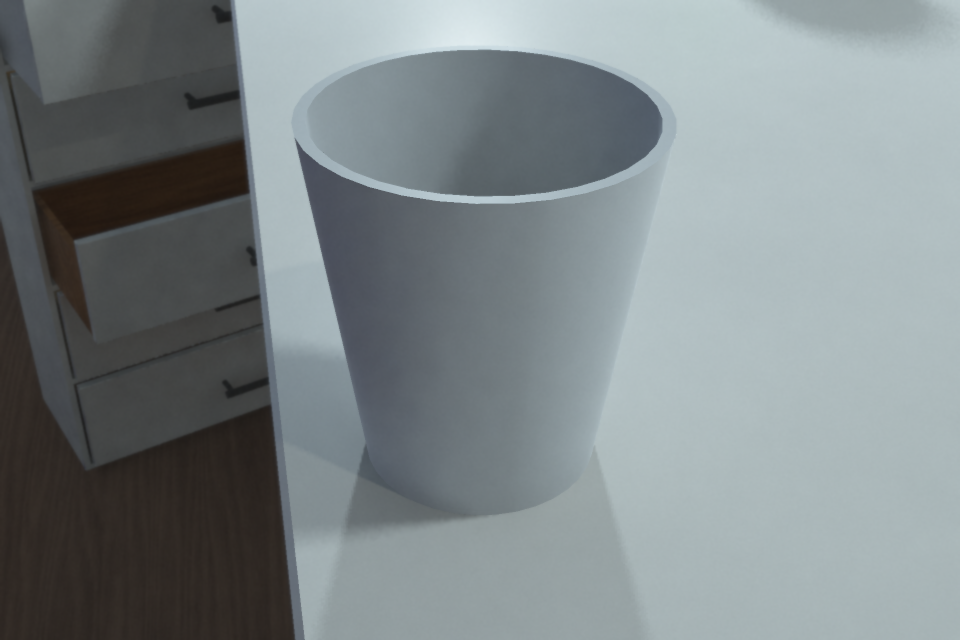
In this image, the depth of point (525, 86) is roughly 30 centimetres.
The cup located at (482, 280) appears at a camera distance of 24 centimetres.
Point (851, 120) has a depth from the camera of 48 centimetres.
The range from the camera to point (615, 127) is 29 centimetres.
